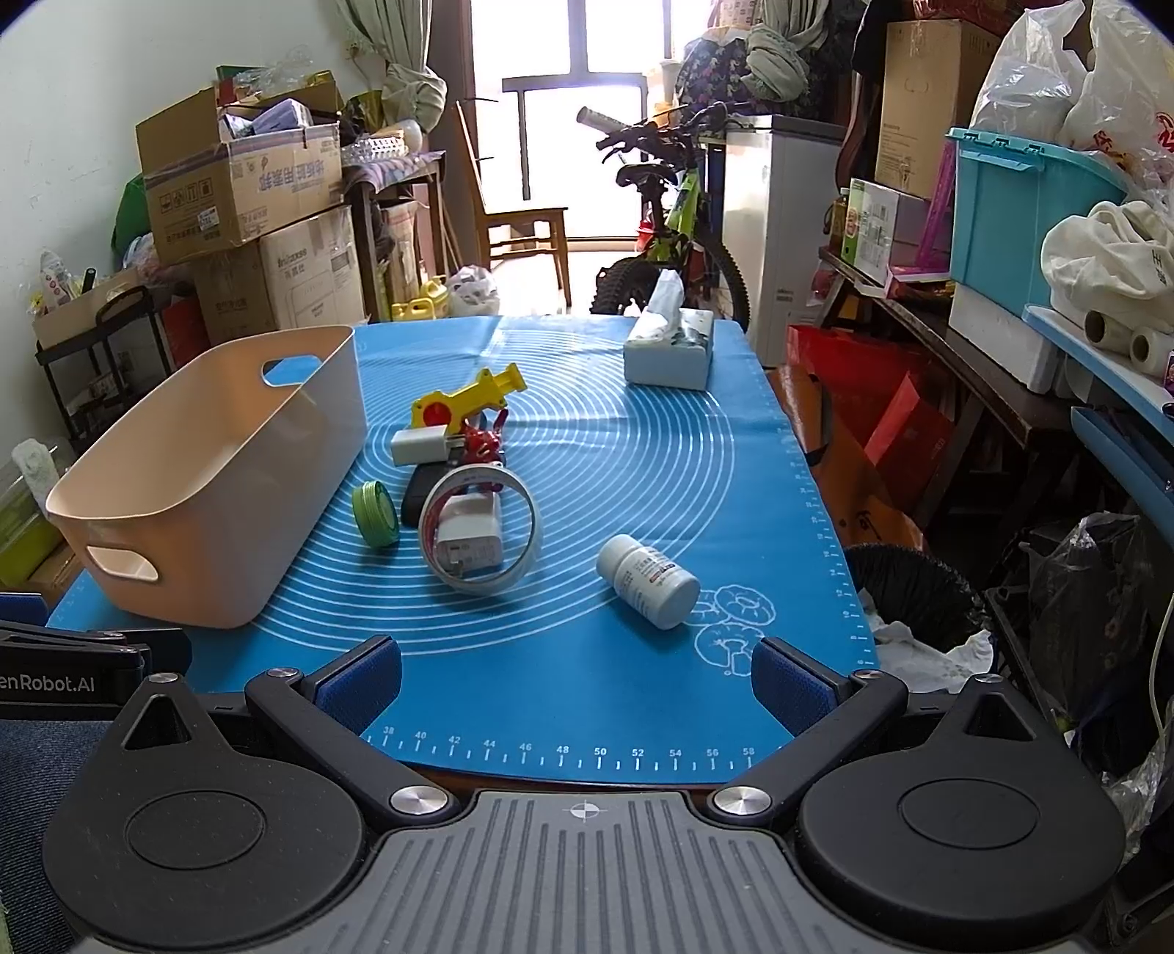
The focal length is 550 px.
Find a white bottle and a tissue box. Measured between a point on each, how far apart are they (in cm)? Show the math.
White bottle: pixel (662, 591), depth ~ 31.2 cm
Tissue box: pixel (654, 359), depth ~ 57.2 cm
Offset across the image ~ 21.4 cm
Depth offset = 57.2 - 31.2 = 26.0 cm
Total distance = sqrt(offset across the image**2 + depth offset**2) = sqrt(21.4**2 + 26.0**2) = 33.7 cm
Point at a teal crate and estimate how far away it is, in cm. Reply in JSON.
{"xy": [1000, 190], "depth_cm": 52.5}
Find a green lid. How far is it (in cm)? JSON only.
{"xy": [373, 508], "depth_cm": 36.9}
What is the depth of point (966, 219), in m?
0.626
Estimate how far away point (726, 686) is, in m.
0.298
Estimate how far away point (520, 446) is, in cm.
50.4
